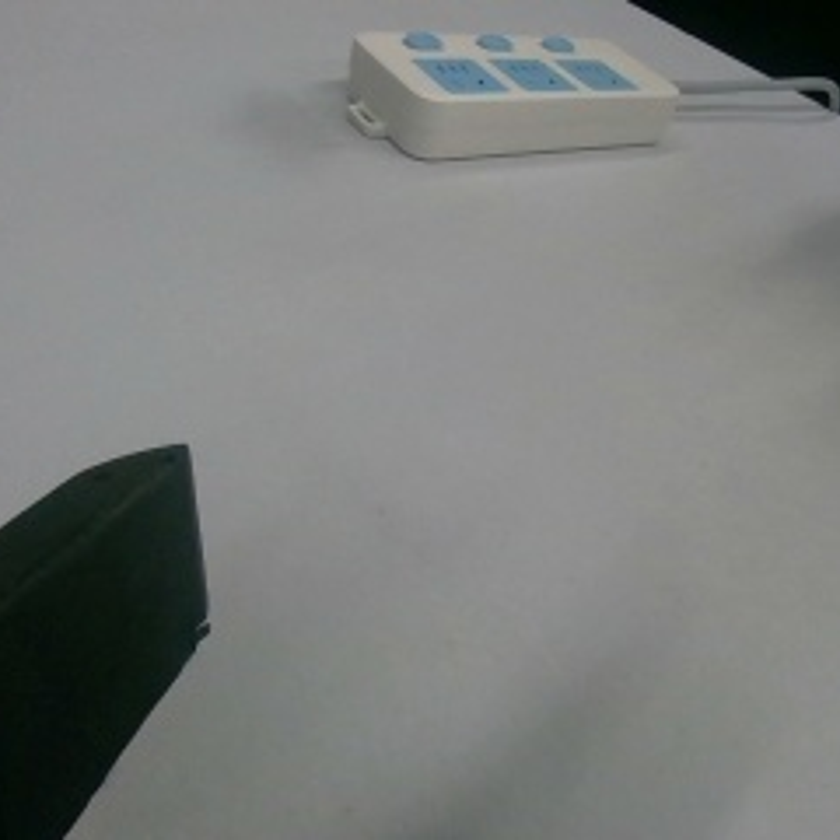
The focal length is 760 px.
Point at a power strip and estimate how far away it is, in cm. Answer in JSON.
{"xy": [456, 96], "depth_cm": 32.1}
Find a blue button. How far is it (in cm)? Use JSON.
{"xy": [421, 43], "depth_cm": 35.4}
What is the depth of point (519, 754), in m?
0.161
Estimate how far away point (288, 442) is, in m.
0.204
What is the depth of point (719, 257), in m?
0.339
